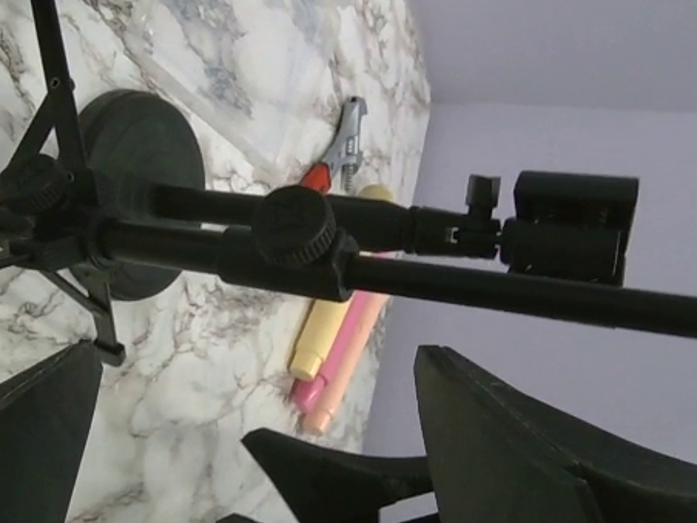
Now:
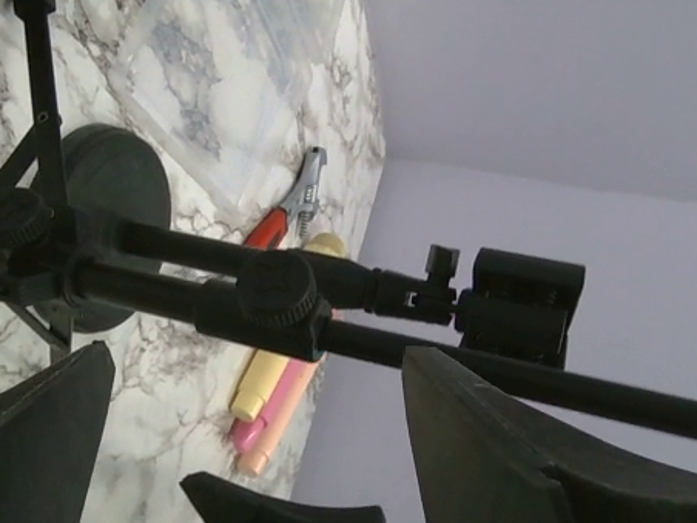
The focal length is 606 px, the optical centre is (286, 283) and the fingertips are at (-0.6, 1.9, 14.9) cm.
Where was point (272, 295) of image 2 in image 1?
[288, 233]
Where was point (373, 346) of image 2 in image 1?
[412, 280]
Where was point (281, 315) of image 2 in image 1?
[299, 252]
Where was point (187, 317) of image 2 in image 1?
[209, 266]
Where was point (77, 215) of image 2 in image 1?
[97, 177]
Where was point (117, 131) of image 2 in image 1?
[140, 95]
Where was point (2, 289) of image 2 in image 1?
[28, 256]
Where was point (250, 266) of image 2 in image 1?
[264, 205]
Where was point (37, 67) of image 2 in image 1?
[45, 32]
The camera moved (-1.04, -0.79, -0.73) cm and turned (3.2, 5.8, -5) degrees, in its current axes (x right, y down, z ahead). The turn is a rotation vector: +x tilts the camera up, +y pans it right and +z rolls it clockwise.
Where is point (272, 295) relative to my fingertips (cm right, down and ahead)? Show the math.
Same point in image 1: (288, 233)
Lens distortion: small
Corrected for the turn = (288, 233) rotated by (-3.2, -5.8, 5) degrees = (230, 264)
Shift in x = 230 - 272 = -42 px
Pixels from centre = 230 - 286 = -56 px
Depth = (focal length * move right - pixels from centre * move ahead) / shift = (606 * (-1.04) - (-56) * (-0.73)) / (-42) = (-630.24 - 40.88) / (-42) = -671.12 / (-42) = 16.0 cm
Right of the camera = (x - centre x) * depth / focal length = (272 - 286) * 16.0 / 606 = -0.4 cm
Down from the camera = (y - centre y) * depth / focal length = (295 - 283) * 16.0 / 606 = 0.3 cm
From the fingertips = (right, down, depth) - fingertips = (-0.4, 0.3, 16.0) - (-0.6, 1.9, 14.9) = (0.2, -1.6, 1.1) cm
If I closed now, would that point be between the fingertips? no
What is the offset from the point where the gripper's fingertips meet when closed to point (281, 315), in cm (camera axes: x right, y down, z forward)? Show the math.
Same point in image 1: (299, 252)
Lens distortion: small
Corrected for the turn = (299, 252) rotated by (-3.2, -5.8, 5) degrees = (239, 284)
Shift in x = 239 - 281 = -42 px
Pixels from centre = 239 - 286 = -47 px
Depth = (focal length * move right - pixels from centre * move ahead) / shift = (606 * (-1.04) - (-47) * (-0.73)) / (-42) = (-630.24 - 34.31) / (-42) = -664.55 / (-42) = 15.8 cm
Right of the camera = (x - centre x) * depth / focal length = (281 - 286) * 15.8 / 606 = -0.1 cm
Down from the camera = (y - centre y) * depth / focal length = (315 - 283) * 15.8 / 606 = 0.8 cm
From the fingertips = (right, down, depth) - fingertips = (-0.1, 0.8, 15.8) - (-0.6, 1.9, 14.9) = (0.5, -1.1, 0.9) cm
If I closed now, would that point be between the fingertips? maybe
